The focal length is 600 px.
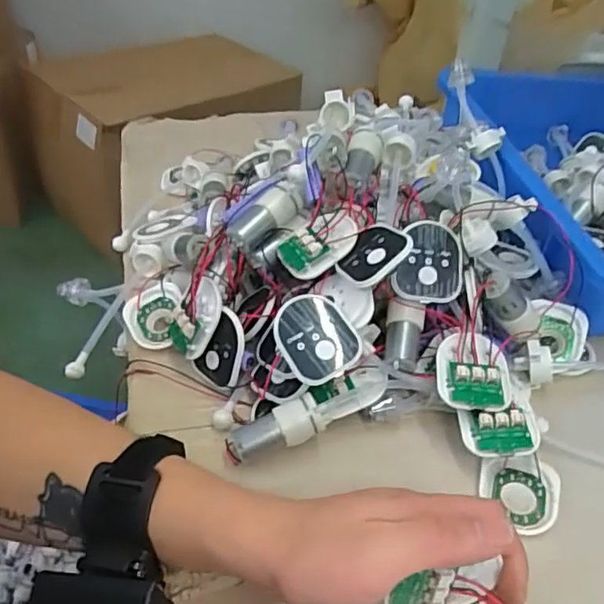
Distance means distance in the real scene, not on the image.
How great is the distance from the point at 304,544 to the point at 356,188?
0.911 ft

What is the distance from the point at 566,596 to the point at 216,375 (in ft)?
0.856

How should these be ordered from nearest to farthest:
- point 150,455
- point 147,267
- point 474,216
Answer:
point 150,455, point 474,216, point 147,267

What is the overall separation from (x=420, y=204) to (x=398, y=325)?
0.108 metres

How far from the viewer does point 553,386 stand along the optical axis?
0.466m

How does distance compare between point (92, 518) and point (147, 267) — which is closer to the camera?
point (92, 518)

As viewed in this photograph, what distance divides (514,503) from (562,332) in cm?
16.6

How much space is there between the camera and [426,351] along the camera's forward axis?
440mm

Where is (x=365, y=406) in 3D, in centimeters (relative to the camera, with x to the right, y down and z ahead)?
(4.3, 7.2, 41.0)

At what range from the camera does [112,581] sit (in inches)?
11.61

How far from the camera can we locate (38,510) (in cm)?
31.5

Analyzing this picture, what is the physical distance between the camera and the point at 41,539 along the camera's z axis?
323 millimetres

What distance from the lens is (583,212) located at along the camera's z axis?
1.822 feet

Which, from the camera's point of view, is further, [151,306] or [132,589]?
[151,306]

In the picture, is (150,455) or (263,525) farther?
(150,455)

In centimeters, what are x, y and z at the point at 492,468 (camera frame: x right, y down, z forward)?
(12.7, 11.1, 39.8)

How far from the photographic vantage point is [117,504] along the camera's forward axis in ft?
0.993

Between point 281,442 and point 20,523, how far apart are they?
0.156 m

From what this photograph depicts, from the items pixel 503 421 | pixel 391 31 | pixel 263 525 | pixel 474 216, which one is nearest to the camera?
pixel 263 525

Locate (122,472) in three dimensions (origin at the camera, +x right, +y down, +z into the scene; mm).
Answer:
(-92, 88, 308)

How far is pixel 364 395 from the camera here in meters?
0.410

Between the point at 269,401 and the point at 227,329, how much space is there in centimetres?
6.1

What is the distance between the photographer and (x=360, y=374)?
0.423 meters
